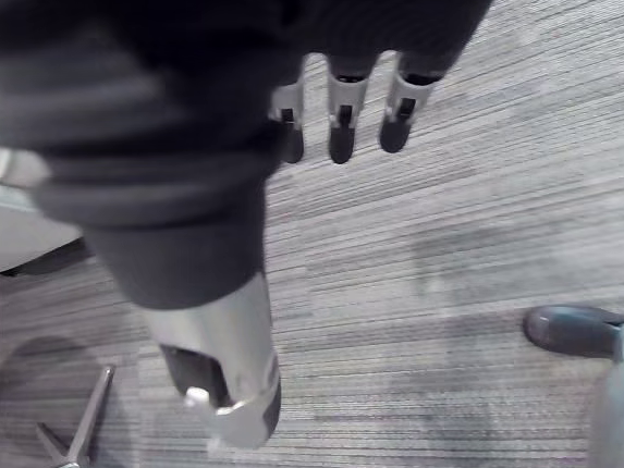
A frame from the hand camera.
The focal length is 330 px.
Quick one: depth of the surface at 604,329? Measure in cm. approx. 44.0 centimetres
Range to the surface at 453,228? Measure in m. approx. 0.561 metres
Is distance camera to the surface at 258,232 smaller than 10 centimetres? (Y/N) Y
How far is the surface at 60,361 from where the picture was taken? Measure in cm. approx. 89.4 centimetres
